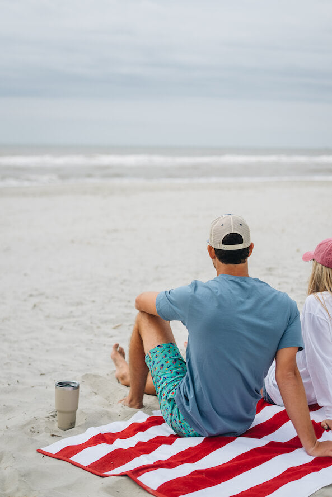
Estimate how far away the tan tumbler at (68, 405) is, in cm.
264.5
